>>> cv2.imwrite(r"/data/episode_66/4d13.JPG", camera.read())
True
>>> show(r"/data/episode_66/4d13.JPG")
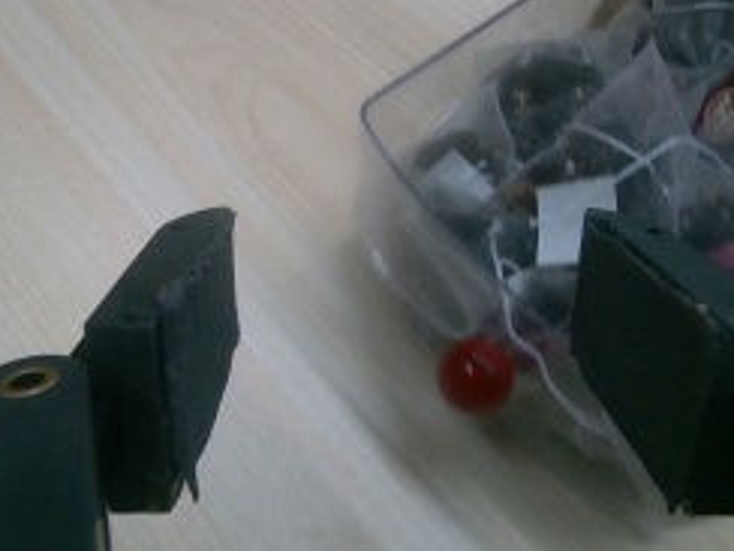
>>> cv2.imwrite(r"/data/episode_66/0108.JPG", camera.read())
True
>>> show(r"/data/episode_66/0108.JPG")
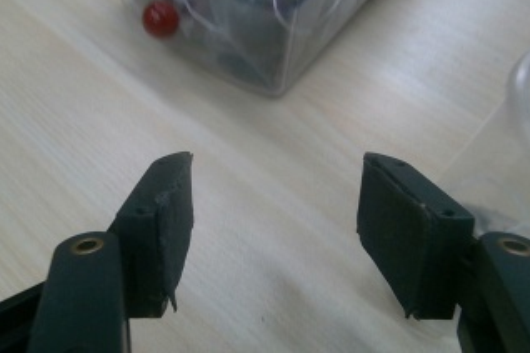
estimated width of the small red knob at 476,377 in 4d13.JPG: 0.7 inches
